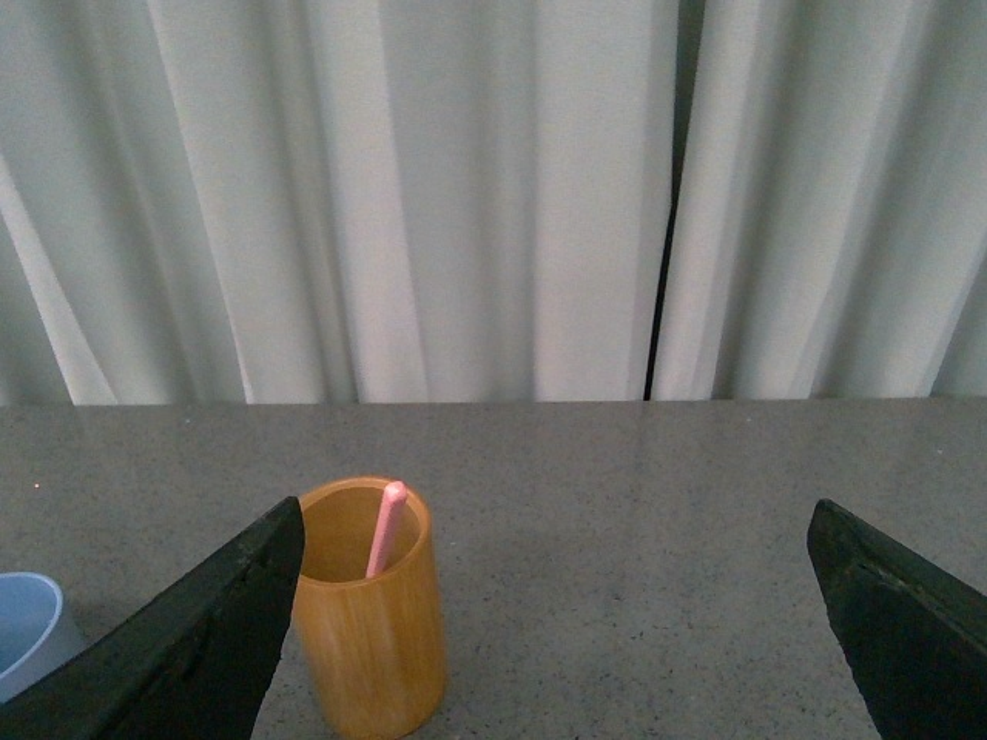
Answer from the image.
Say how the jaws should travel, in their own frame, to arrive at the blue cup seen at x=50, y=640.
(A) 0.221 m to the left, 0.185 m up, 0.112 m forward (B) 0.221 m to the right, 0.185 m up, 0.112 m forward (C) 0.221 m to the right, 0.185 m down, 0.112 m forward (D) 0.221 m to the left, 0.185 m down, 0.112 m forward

D

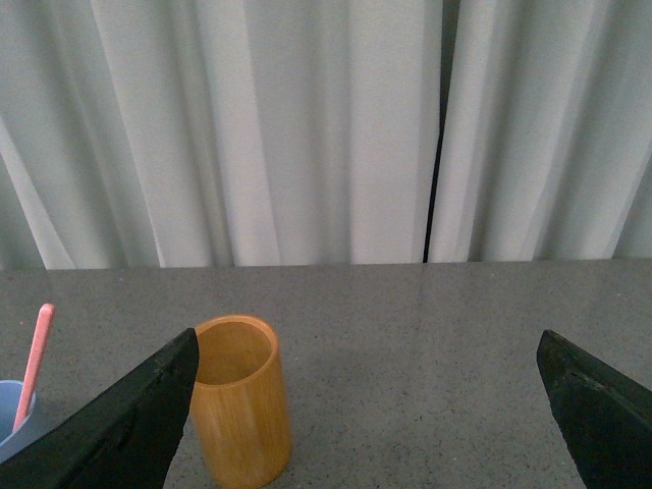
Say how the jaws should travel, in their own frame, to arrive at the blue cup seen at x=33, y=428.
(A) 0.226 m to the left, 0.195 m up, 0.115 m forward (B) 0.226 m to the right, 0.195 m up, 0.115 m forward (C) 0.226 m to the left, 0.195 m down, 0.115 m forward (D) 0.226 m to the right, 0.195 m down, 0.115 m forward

C

